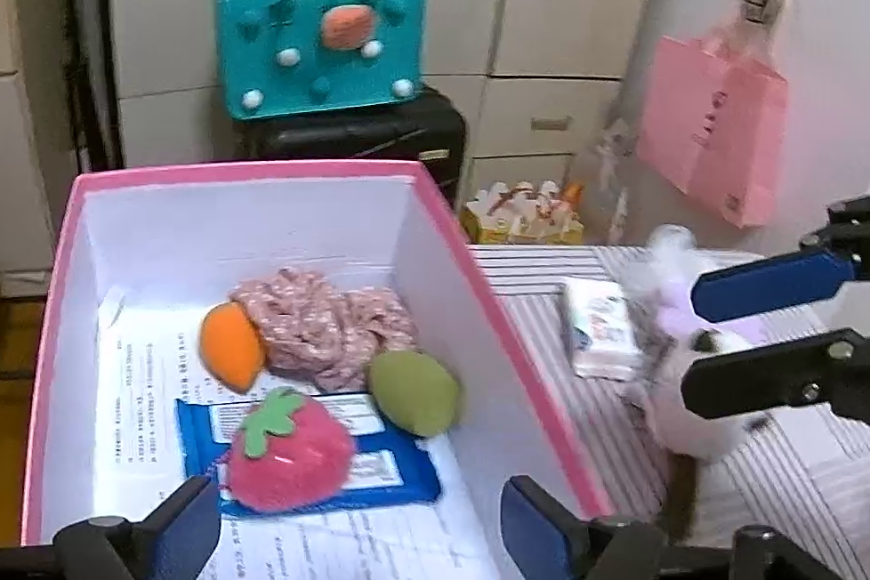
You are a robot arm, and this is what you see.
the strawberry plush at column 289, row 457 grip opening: 5.8 cm
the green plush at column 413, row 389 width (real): 5.4 cm
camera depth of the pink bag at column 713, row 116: 97.4 cm
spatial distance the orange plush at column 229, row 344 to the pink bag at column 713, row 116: 98.7 cm
